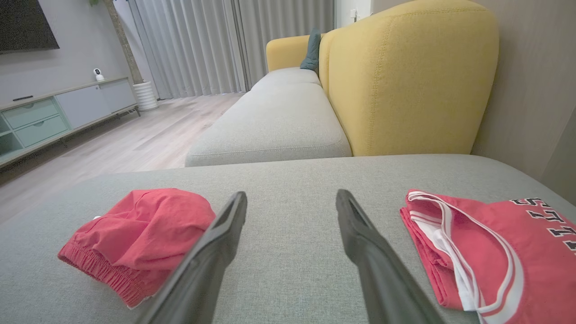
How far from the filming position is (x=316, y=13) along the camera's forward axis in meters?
3.11

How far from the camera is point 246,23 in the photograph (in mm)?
3221

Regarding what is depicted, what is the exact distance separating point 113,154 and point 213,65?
2.42 meters

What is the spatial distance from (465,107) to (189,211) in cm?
65.2

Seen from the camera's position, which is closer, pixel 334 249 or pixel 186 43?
pixel 334 249

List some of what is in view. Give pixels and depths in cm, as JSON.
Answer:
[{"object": "red garment", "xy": [139, 236], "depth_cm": 23.3}, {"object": "jersey", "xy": [495, 247], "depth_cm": 23.2}]

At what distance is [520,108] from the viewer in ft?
1.52

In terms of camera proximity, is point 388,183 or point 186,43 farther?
point 186,43

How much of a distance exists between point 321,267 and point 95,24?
391.4 cm

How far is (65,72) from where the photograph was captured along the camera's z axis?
2.24 meters

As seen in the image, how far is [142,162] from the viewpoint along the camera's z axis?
1569mm

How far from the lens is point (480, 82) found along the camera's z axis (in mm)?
500

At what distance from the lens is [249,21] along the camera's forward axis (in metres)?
3.21

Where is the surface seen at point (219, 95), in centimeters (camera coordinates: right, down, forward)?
(-113.0, -139.8, 363.7)

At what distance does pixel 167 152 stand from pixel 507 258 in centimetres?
188.0

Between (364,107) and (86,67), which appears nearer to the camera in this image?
(364,107)

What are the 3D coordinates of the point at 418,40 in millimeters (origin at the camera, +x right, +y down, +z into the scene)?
(284, -306, 473)

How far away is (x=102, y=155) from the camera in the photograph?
1777mm
